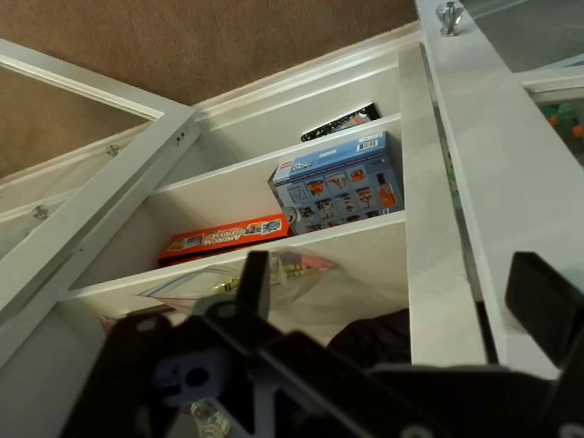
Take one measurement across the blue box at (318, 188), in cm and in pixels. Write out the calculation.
Real size ~ 19.4 cm
Opposite edges: (277, 199), (393, 170)
Size in the image = sqrt((393 - 277)**2 + (199 - 170)**2) = 120 px
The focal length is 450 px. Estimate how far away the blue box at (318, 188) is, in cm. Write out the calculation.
Distance = focal length * real size / size in the image = 450 * 19.4 / 120 = 72.8 cm
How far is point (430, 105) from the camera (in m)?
0.617
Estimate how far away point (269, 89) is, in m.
1.055
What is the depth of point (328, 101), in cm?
101.8
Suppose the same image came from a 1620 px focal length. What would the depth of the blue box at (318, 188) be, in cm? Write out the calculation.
Distance = focal length * real size / size in the image = 1620 * 19.4 / 120 = 261.9 cm
